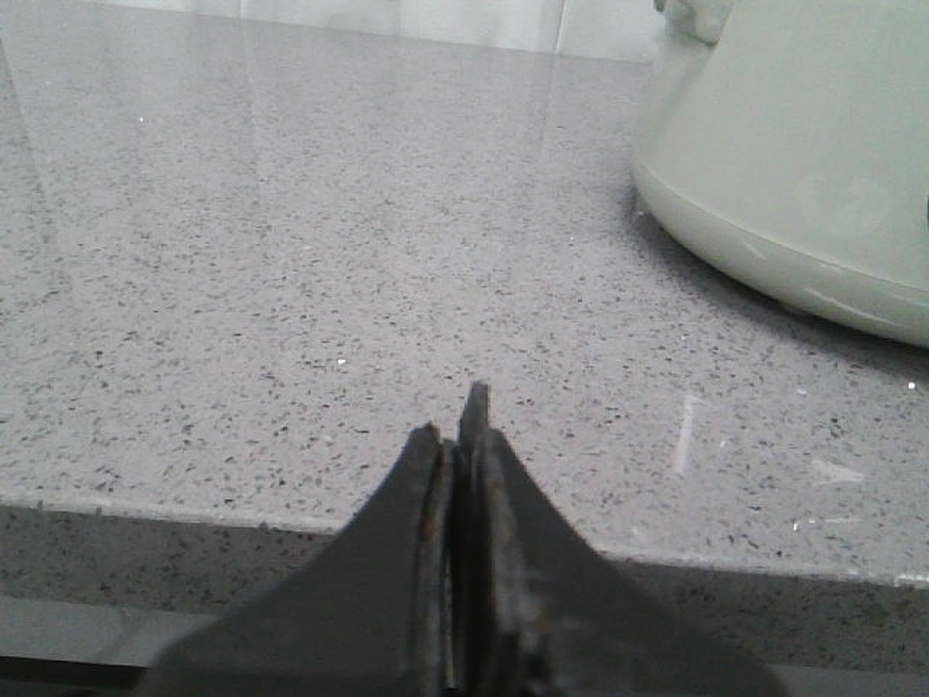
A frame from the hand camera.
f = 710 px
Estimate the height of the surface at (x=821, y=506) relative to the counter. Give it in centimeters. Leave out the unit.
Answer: 0.0
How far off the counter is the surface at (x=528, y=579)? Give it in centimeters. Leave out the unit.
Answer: 8.3
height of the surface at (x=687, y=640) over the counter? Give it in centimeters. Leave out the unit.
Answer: 8.8
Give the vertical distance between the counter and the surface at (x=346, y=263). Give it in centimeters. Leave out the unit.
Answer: 0.0
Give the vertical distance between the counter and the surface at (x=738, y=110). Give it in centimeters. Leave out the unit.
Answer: 7.7
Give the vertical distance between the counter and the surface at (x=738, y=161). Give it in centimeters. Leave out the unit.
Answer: 6.0
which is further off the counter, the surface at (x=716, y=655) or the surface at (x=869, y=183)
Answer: surface at (x=716, y=655)
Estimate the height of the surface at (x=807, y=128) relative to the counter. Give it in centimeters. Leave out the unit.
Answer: 7.9
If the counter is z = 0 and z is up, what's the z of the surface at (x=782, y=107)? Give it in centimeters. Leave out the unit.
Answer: 8.3
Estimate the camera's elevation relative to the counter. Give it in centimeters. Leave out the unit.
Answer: 14.1
